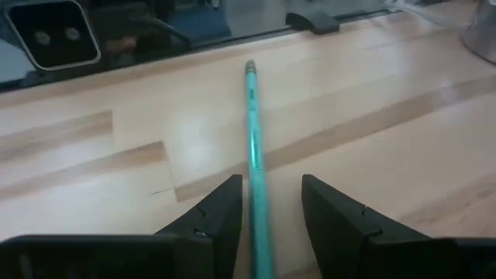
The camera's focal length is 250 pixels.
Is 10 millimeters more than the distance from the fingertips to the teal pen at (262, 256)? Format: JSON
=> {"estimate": false}
